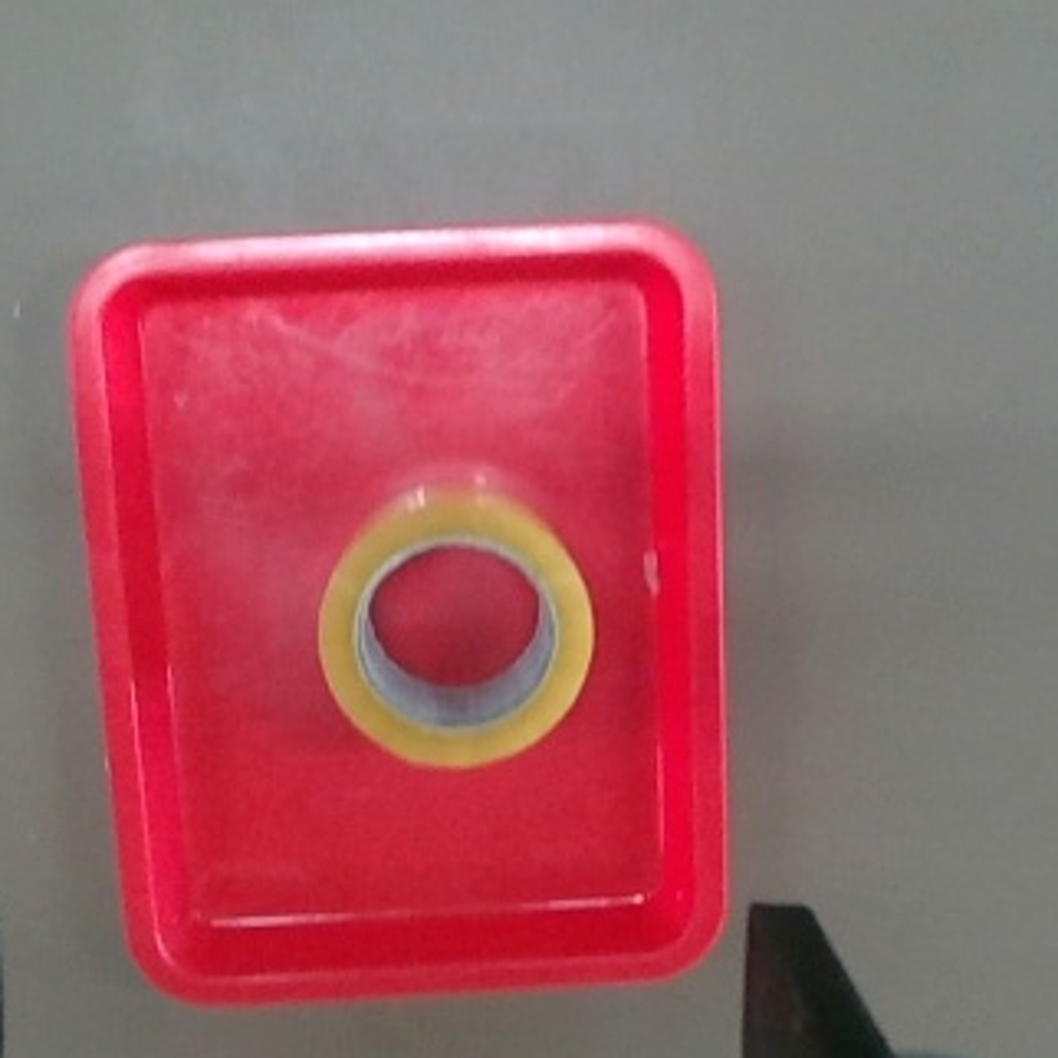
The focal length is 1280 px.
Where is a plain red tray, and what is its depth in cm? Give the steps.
Location: (274, 386)
Opposite edges: (389, 235), (426, 990)
Size in pixels = √((426 − 389)² + (990 − 235)²) = 756 px
True size ≈ 33.1 cm
Depth = focal length × true size ÷ size in pixels = 1280 × 33.1 ÷ 756 = 56.0 cm
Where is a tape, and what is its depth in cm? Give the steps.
Location: (435, 727)
Opposite edges: (456, 491), (456, 767)
Size in pixels = 767 − 491 = 276 px
True size ≈ 11.4 cm
Depth = focal length × true size ÷ size in pixels = 1280 × 11.4 ÷ 276 = 52.9 cm
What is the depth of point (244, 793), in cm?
58.2
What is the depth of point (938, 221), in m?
0.55
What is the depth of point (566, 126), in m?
0.54
